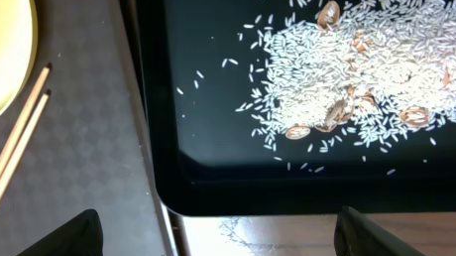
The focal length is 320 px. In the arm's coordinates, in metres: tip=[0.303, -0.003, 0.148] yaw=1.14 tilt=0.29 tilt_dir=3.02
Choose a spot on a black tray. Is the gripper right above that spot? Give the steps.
Black tray: at (220, 176)
Spot straight below the gripper: (231, 133)
Offset right in the image ≈ -0.009 m
Offset up in the image ≈ -0.035 m
Image right, in the arm's axes = (cos(yaw), sin(yaw)) = (cos(1.14), sin(1.14)) = (0.418, 0.909)
Image up, in the arm's axes = (-sin(yaw), cos(yaw)) = (-0.909, 0.418)
Move = offset right × image right + offset up × image up = -0.009 × (0.418, 0.909) + (-0.035) × (-0.909, 0.418) = (0.028, -0.023) m
New position = tip + move = (0.303, -0.003) + (0.028, -0.023) = (0.331, -0.026) m
Length of the move = √(0.028² + (-0.023)²) = 0.036 m
Lined up (within 0.02 m)? 0.036 ≥ 0.02, so no
